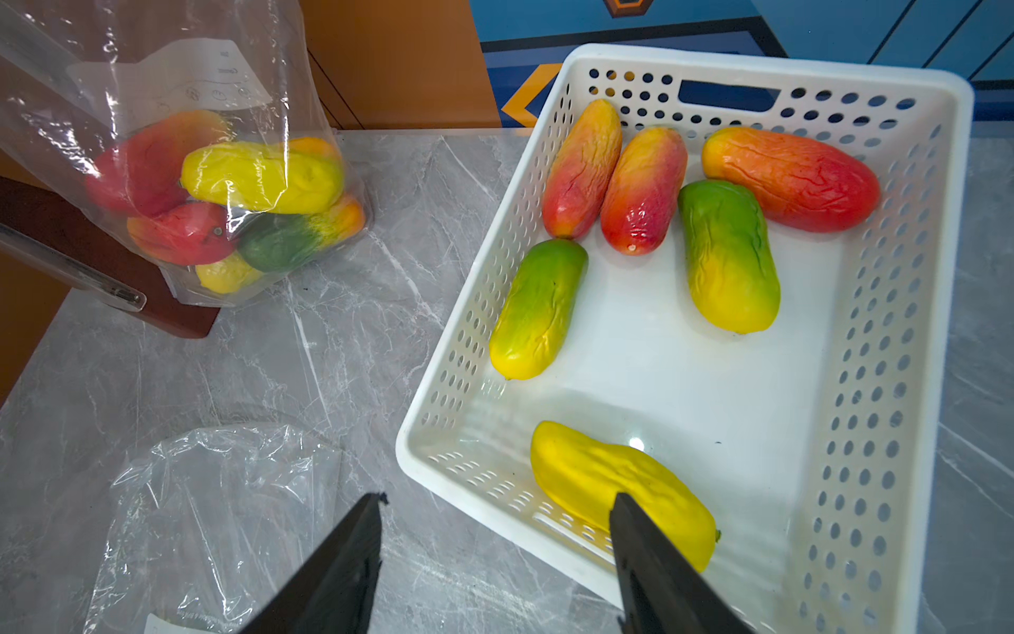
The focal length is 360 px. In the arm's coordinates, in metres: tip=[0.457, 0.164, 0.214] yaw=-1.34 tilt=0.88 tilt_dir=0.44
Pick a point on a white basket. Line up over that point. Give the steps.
White basket: at (790, 417)
Spot straight below the gripper: (556, 485)
Gap right in the picture ≈ 0.161 m
Gap up in the picture ≈ 0.042 m
Picture right, in the arm's axes = (cos(yaw), sin(yaw)) = (cos(-1.34), sin(-1.34)) = (0.229, -0.973)
Picture up, in the arm's axes = (-sin(yaw), cos(yaw)) = (0.973, 0.229)
Move = gap right · picture right + gap up · picture up = 0.161 · (0.229, -0.973) + 0.042 · (0.973, 0.229) = (0.078, -0.147) m
New position = tip + move = (0.457, 0.164) + (0.078, -0.147) = (0.535, 0.017) m
Distance to move = √(0.078² + (-0.147)²) = 0.166 m
Lined up already (within 0.02 m)? 0.166 ≥ 0.02, so no
